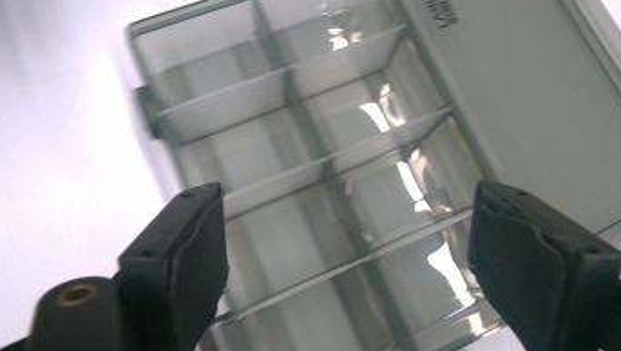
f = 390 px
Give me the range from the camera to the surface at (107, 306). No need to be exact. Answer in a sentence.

It's roughly 62 mm from the lens.

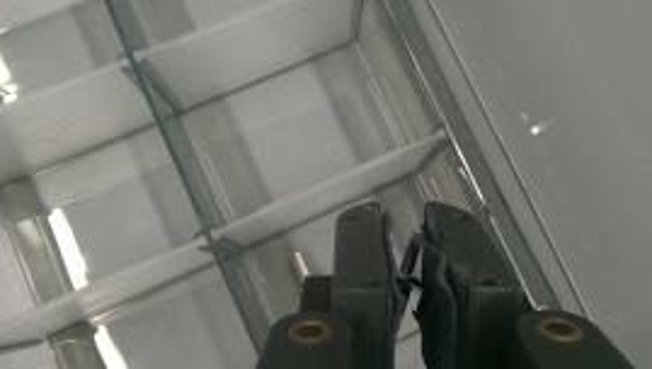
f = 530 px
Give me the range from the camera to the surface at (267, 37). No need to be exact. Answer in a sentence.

It's roughly 148 mm from the lens.

